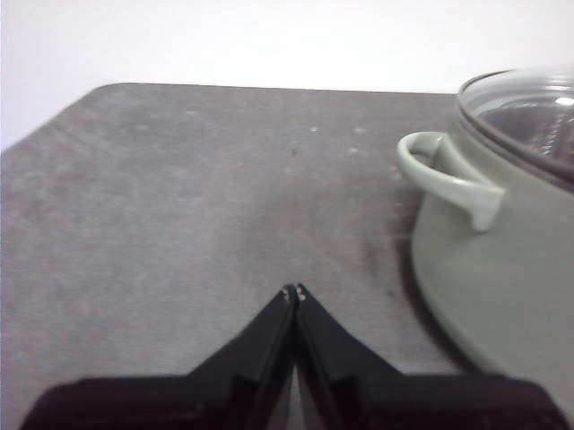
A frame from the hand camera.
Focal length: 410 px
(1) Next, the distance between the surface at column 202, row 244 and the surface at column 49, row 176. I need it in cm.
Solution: 21.2 centimeters
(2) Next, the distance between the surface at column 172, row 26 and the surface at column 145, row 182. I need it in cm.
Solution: 39.2 centimeters
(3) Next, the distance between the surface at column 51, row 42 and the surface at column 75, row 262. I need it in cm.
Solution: 56.9 centimeters
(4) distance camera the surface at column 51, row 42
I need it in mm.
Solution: 707 millimeters
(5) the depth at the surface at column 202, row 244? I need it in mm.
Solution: 348 millimeters
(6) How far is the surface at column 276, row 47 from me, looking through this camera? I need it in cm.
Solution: 71.2 centimeters
